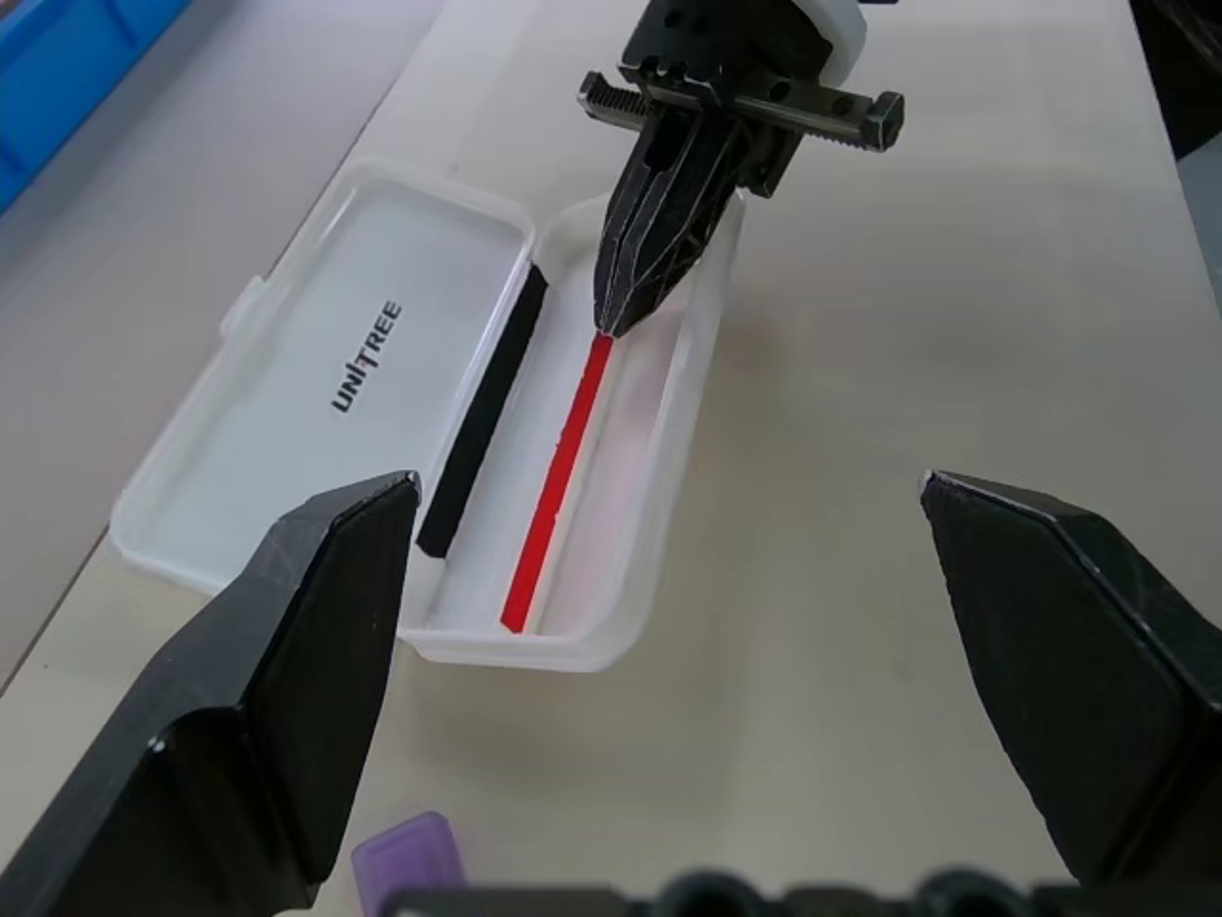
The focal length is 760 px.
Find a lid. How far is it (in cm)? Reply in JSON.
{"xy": [340, 381], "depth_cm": 25.8}
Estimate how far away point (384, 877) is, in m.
0.190
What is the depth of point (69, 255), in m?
0.366
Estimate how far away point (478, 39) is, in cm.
44.6
